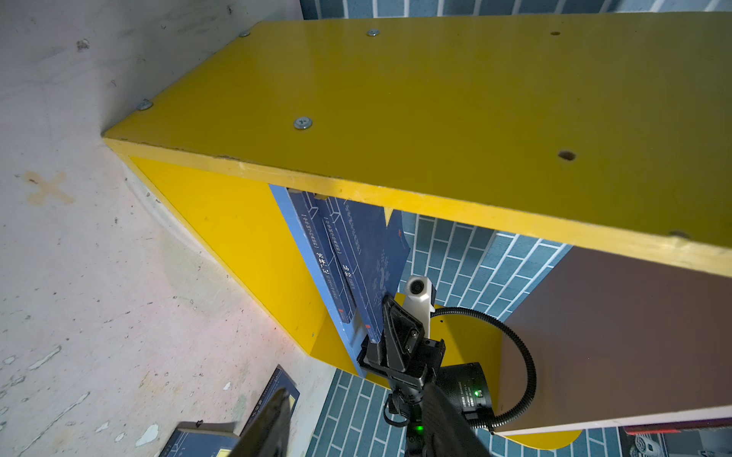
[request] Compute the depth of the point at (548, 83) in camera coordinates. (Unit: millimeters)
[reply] Estimated at 143 mm.
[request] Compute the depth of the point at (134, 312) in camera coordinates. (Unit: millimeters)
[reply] Estimated at 217 mm.
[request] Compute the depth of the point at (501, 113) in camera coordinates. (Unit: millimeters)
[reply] Estimated at 133 mm.
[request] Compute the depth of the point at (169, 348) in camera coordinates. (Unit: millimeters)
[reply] Estimated at 256 mm.
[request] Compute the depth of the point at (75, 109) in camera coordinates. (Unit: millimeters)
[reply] Estimated at 158 mm.
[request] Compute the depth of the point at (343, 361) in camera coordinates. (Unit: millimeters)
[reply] Estimated at 537 mm.
